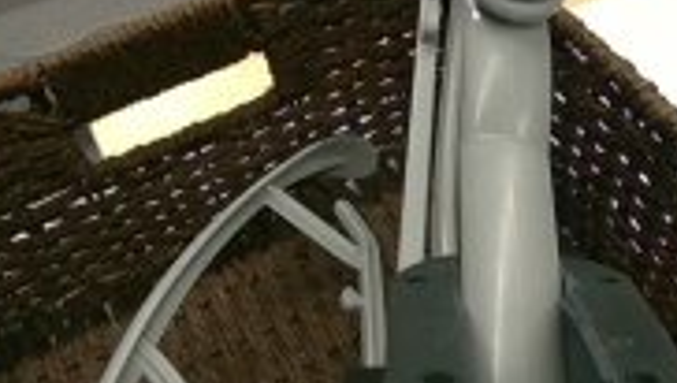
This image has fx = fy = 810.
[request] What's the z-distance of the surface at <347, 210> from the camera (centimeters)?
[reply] 36.5 centimeters
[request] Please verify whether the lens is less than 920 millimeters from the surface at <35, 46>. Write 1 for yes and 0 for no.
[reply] 0
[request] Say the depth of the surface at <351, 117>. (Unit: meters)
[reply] 0.380 meters
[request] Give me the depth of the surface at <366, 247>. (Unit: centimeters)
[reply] 35.0 centimeters
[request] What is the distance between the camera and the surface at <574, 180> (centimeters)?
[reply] 31.6 centimeters
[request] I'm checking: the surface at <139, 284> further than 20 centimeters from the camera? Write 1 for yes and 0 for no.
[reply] 1
